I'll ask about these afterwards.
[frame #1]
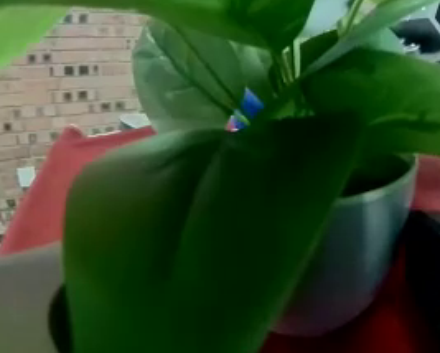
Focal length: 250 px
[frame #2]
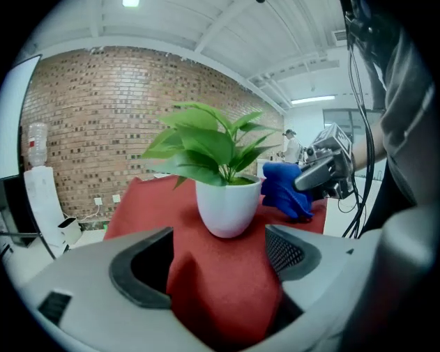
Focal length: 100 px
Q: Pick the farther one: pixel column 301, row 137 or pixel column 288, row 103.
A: Pixel column 301, row 137.
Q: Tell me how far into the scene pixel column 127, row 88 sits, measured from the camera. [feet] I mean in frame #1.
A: 4.5ft.
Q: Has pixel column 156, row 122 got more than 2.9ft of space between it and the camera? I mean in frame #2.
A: Yes.
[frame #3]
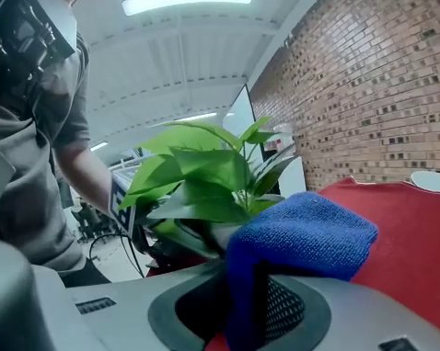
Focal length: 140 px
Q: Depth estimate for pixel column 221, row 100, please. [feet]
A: 14.7ft.
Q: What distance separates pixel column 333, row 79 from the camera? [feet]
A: 3.5ft.
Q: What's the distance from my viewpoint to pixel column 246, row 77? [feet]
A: 10.8ft.
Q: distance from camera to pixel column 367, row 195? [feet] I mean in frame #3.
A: 0.8ft.
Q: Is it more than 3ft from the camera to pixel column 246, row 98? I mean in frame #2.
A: Yes.
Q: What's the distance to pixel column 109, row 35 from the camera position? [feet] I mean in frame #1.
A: 4.0ft.
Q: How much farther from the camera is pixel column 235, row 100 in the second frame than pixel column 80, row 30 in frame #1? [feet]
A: 2.8ft.
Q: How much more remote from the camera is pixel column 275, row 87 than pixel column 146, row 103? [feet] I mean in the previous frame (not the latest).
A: 3.9ft.
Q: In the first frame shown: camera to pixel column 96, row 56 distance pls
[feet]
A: 4.1ft.
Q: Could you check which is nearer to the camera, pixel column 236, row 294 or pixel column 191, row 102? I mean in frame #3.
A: Pixel column 236, row 294.
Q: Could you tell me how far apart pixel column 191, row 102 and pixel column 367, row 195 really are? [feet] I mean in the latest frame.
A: 15.7ft.
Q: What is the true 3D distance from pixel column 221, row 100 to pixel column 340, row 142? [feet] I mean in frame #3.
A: 13.6ft.
